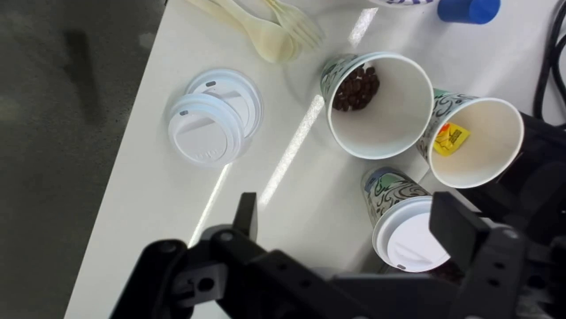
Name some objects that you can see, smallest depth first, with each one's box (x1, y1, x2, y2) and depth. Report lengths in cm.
- patterned paper cup: [321, 52, 433, 160], 31.2 cm
- patterned paper cup: [417, 89, 524, 188], 32.3 cm
- white plastic cup lid: [372, 196, 450, 272], 33.3 cm
- yellow packet: [434, 122, 470, 156], 37.4 cm

